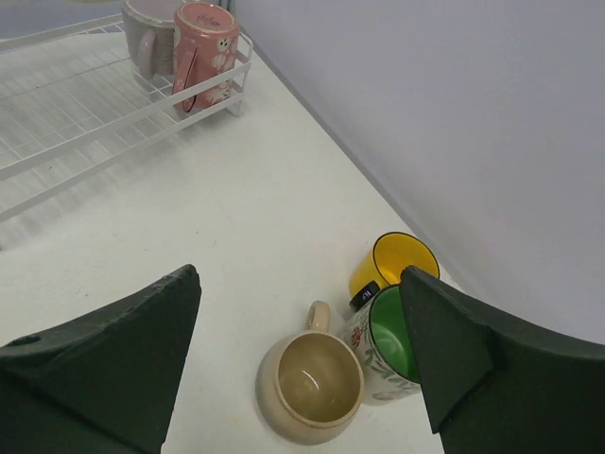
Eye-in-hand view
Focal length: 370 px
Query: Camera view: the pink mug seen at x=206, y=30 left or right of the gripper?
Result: left
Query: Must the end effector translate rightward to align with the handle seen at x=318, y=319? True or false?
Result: true
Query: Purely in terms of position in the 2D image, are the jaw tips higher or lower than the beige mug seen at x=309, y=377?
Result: higher
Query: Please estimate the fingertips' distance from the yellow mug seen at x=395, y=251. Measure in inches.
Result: about 14.0 inches
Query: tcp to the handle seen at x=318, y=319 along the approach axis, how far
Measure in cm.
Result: about 8.9 centimetres
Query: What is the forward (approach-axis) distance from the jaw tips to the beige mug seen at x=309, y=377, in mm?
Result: about 49 millimetres
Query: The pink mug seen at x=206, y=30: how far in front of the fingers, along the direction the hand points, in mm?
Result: about 414 millimetres
